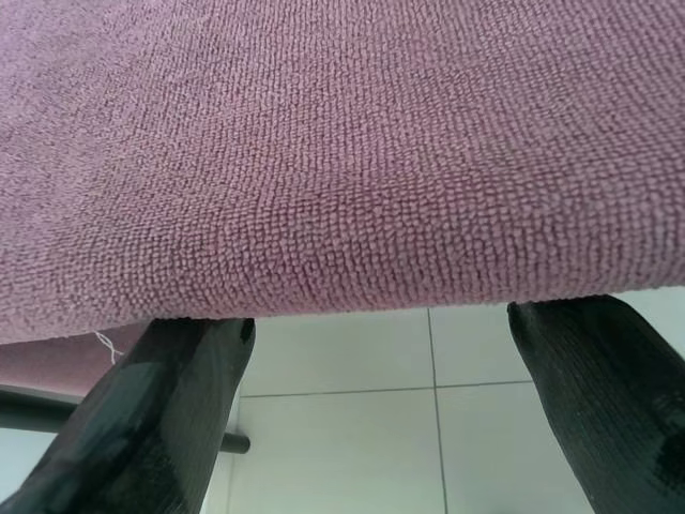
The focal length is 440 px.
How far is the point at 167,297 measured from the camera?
7.0cm

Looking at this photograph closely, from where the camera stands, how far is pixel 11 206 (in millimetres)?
87

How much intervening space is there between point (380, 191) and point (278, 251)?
0.018 m

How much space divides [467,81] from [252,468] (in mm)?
842

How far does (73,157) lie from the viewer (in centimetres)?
9.2

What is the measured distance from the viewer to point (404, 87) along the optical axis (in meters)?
0.080

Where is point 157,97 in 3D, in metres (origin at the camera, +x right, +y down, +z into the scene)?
(-0.041, -0.035, 0.095)

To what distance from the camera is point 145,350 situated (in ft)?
0.219

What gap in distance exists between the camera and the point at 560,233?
0.198 ft

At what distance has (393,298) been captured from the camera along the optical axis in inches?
2.68

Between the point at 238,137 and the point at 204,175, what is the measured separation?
0.40 inches

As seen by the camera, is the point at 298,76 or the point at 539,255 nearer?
the point at 539,255

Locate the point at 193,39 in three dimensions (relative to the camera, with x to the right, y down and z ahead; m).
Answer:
(-0.037, -0.052, 0.103)

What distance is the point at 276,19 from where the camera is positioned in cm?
9.7

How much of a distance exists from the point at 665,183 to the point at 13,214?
0.111 metres

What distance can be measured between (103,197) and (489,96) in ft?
0.236

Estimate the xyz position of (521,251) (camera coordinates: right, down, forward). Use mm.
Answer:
(25, -1, 61)

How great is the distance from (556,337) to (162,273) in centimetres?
6.7

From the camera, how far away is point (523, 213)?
2.41 inches
